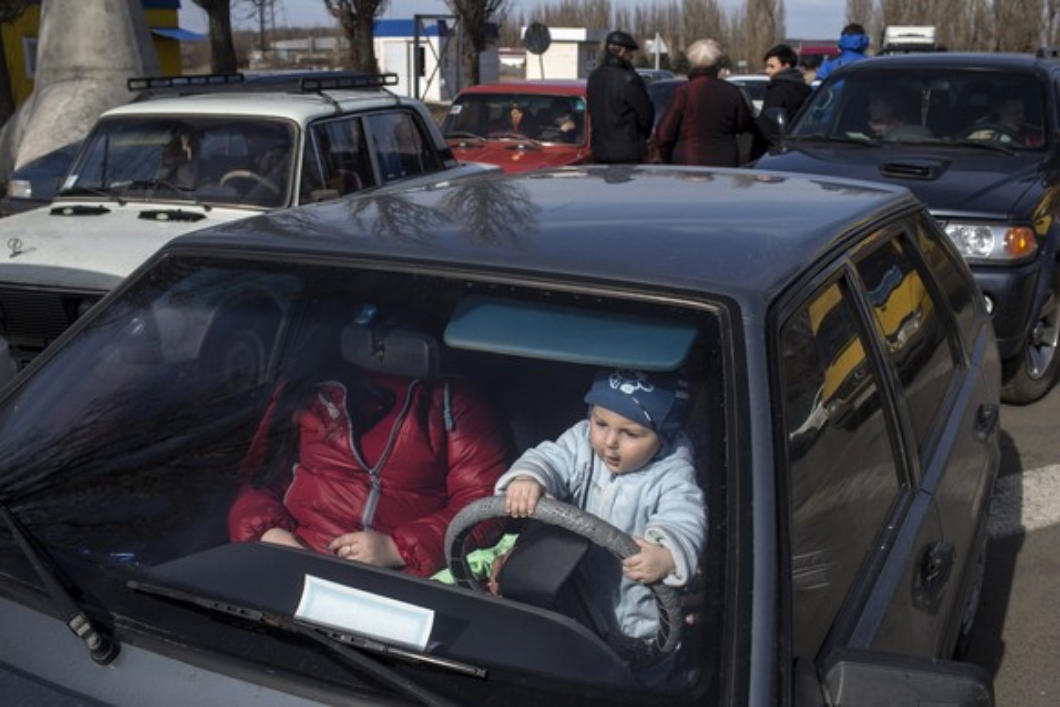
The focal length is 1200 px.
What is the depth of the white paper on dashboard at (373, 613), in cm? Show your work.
Opposite edges: (300, 595), (431, 633)
Physical size ≈ 21.2 cm
Apparent size = √((431 - 300)² + (633 - 595)²) = 136 px
Depth = focal length × physical size / apparent size = 1200 × 21.2 / 136 = 187.1 cm
